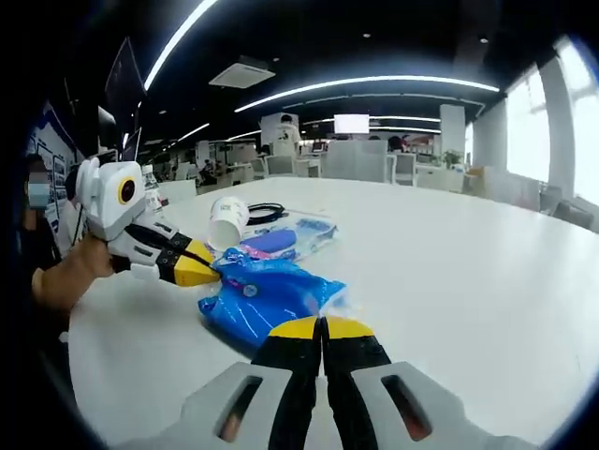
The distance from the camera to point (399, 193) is 27 in.
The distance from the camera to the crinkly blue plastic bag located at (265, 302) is 6 in.
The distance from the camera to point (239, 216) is 11 in.
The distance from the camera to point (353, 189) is 30 in.
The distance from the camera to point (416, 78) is 108 in.
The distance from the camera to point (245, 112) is 186 in.
